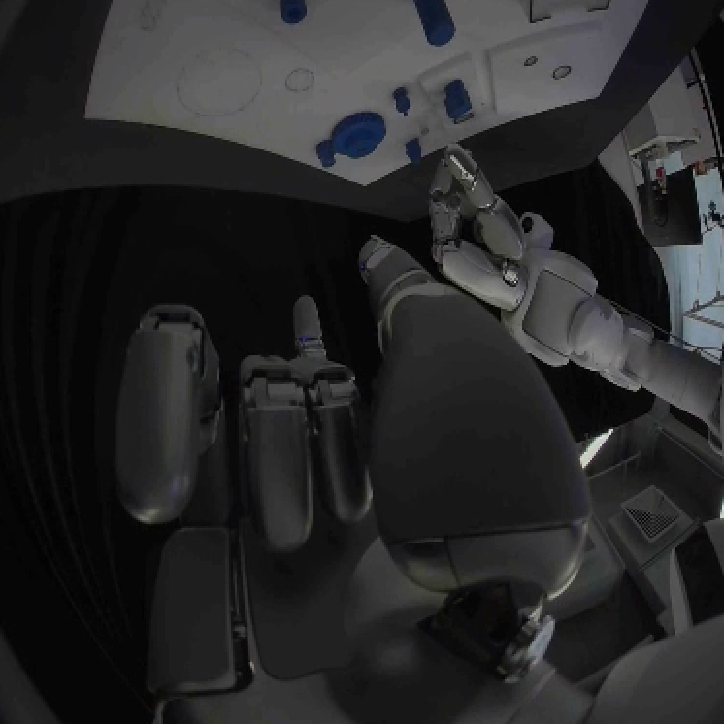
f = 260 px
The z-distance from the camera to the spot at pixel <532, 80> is 17.0 centimetres.
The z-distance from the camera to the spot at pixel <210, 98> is 13.5 centimetres.
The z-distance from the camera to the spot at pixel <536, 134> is 30.7 centimetres.
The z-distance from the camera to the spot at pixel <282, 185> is 32.8 centimetres.
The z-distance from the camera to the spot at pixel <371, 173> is 37.6 centimetres.
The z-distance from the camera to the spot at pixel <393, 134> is 27.1 centimetres.
